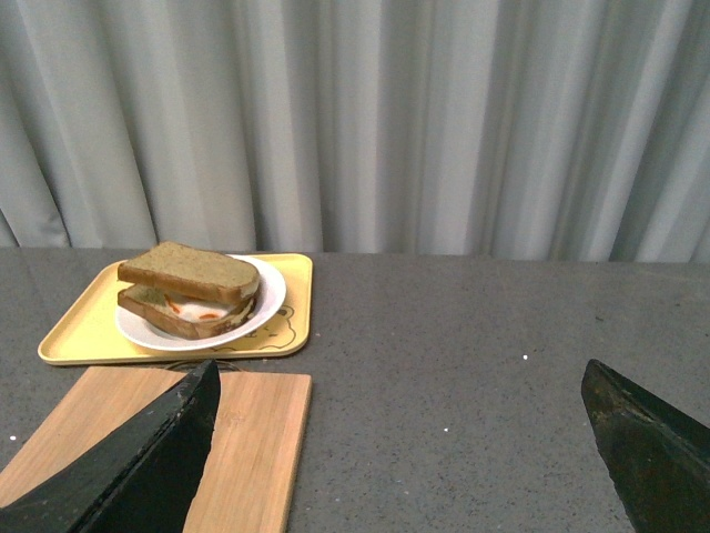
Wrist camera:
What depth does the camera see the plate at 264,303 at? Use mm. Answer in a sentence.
The depth is 529 mm.
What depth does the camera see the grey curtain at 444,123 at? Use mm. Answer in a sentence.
The depth is 627 mm.
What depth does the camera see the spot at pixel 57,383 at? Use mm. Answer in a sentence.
The depth is 460 mm.
